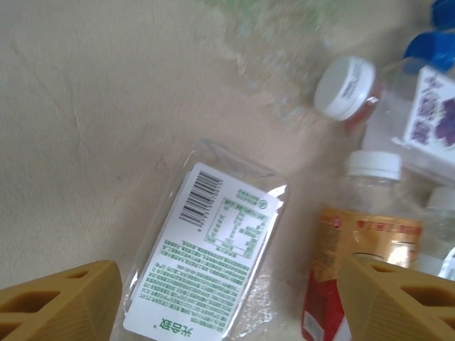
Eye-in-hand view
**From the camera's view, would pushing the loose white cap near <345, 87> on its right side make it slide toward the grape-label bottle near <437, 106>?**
no

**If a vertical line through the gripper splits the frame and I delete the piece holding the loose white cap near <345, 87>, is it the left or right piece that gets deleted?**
right

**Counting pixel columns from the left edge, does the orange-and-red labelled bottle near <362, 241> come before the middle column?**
no

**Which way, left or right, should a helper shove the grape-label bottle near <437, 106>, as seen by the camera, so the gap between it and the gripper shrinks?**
left

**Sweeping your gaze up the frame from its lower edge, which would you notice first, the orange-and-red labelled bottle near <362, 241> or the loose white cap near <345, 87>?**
the orange-and-red labelled bottle

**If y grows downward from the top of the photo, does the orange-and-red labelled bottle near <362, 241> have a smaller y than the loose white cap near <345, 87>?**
no

